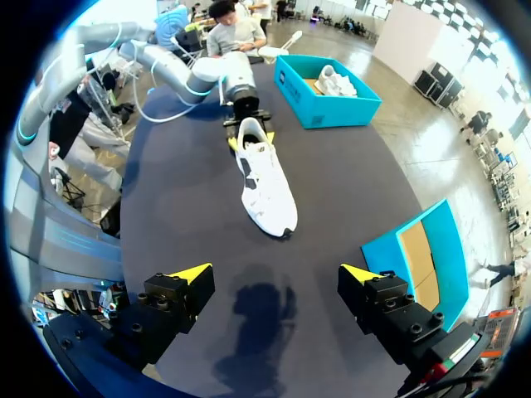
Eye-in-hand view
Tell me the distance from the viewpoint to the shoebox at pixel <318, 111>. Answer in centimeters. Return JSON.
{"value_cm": 47.7}
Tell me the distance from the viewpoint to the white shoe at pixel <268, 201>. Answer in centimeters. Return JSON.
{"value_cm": 35.8}
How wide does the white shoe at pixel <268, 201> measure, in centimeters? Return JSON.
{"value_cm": 9.2}
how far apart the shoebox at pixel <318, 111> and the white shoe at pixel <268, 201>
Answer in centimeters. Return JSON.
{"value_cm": 33.7}
